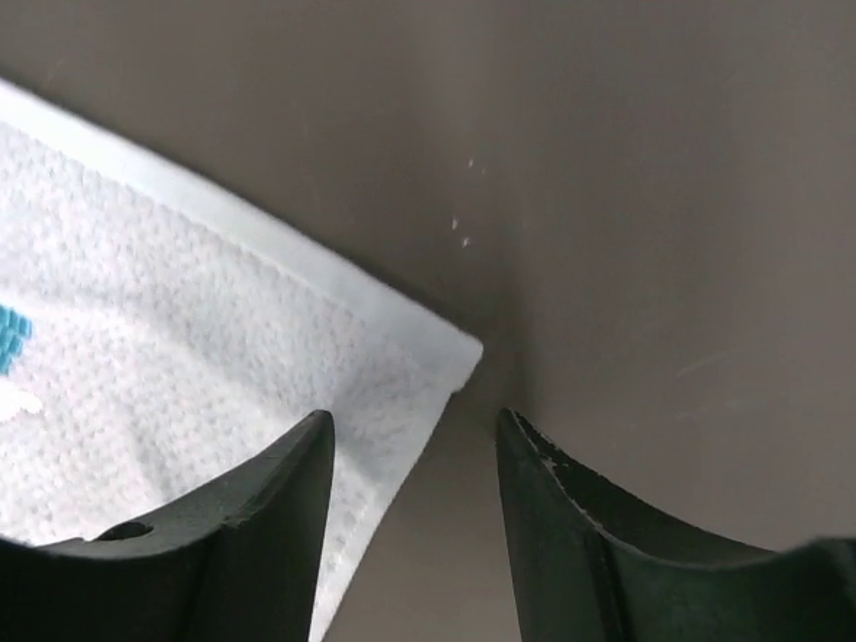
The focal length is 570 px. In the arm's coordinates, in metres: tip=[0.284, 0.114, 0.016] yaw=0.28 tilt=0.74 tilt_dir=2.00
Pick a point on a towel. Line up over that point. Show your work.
Towel: at (194, 325)
Spot straight below the gripper: (417, 417)
Error right in the picture ~ -0.062 m
Error up in the picture ~ 0.023 m
Picture right, in the arm's axes = (cos(yaw), sin(yaw)) = (cos(0.28), sin(0.28)) = (0.961, 0.276)
Picture up, in the arm's axes = (-sin(yaw), cos(yaw)) = (-0.276, 0.961)
Move = error right * picture right + error up * picture up = -0.062 * (0.961, 0.276) + 0.023 * (-0.276, 0.961) = (-0.066, 0.005) m
Goal = tip + move = (0.284, 0.114) + (-0.066, 0.005) = (0.218, 0.119) m
Distance to move = sqrt((-0.066)**2 + 0.005**2) = 0.066 m
Lined up before the move (within 0.02 m)? 0.066 >= 0.02, so no
